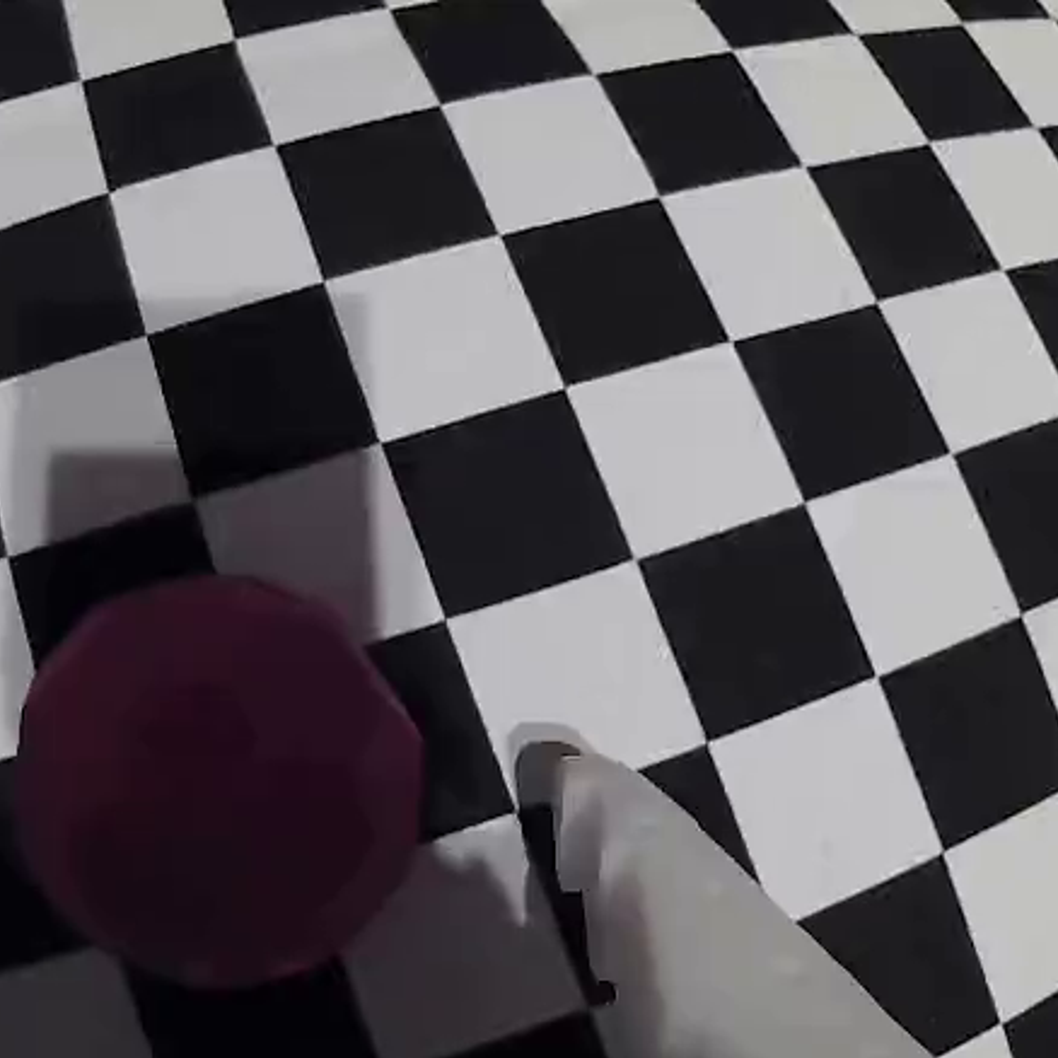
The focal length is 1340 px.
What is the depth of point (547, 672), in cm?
13.0
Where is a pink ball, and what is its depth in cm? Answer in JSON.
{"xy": [223, 774], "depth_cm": 9.4}
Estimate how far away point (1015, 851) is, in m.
0.126
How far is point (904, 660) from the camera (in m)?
0.133
